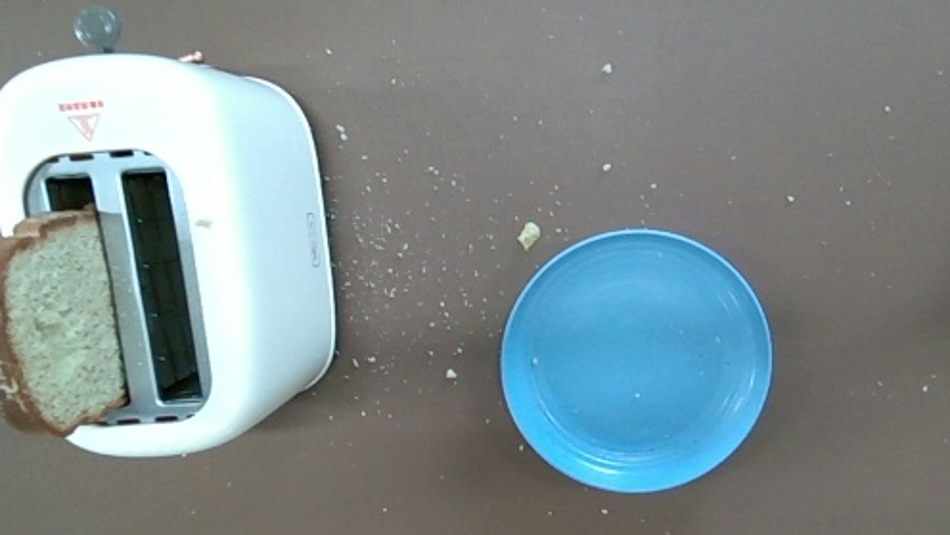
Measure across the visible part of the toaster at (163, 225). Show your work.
Actual span ≈ 21.3 cm
Edges: (139, 55), (195, 448)
Span in pixels = √((195 - 139)² + (448 - 55)²) = 397 px
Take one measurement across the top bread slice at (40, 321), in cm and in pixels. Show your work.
Actual span ≈ 10.5 cm
Edges: (24, 220), (58, 434)
Span in pixels = √((58 - 24)² + (434 - 220)²) = 217 px
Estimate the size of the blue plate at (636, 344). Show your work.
Actual span ≈ 19.6 cm
Edges: (502, 361), (770, 361)
Span in pixels = 770 - 502 = 268 px
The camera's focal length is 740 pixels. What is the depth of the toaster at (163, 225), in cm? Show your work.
Depth = focal length × actual span / span in pixels = 740 × 21.3 / 397 = 39.7 cm
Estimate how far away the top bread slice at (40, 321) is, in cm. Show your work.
Depth = focal length × actual span / span in pixels = 740 × 10.5 / 217 = 35.8 cm
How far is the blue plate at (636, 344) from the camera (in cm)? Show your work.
Depth = focal length × actual span / span in pixels = 740 × 19.6 / 268 = 54.1 cm
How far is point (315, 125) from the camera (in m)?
0.539
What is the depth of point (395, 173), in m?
0.544
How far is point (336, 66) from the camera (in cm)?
53.1
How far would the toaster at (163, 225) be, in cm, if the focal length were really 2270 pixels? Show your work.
Depth = focal length × actual span / span in pixels = 2270 × 21.3 / 397 = 121.8 cm
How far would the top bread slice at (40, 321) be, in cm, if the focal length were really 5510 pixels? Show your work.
Depth = focal length × actual span / span in pixels = 5510 × 10.5 / 217 = 266.6 cm
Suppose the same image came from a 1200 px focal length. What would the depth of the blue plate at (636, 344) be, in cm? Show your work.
Depth = focal length × actual span / span in pixels = 1200 × 19.6 / 268 = 87.8 cm
